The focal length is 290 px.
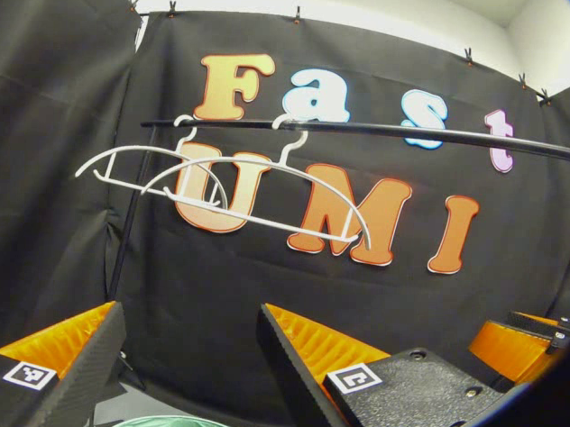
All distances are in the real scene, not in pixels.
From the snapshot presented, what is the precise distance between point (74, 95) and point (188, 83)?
45.1cm

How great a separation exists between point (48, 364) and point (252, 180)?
0.870 m

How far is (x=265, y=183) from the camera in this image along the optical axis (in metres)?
0.933

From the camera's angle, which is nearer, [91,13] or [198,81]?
[91,13]

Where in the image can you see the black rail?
[432,134]

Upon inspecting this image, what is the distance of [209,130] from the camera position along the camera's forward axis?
0.932 meters

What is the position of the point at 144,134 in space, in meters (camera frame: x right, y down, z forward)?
(-0.526, -0.341, 0.964)

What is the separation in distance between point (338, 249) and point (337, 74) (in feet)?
2.355

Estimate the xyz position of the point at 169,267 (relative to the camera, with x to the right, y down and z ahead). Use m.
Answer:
(-0.388, 0.222, 0.929)

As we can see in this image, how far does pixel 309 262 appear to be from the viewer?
2.983 feet

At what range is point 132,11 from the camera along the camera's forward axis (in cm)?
84.4

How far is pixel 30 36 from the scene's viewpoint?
37.5 cm

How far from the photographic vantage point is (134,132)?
0.964 meters

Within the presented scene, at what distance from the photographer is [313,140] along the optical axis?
932 millimetres

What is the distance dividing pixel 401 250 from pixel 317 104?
645 millimetres

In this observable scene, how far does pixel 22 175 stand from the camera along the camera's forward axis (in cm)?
51.9

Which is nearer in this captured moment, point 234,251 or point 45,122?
point 45,122

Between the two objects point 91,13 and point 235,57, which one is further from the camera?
point 235,57
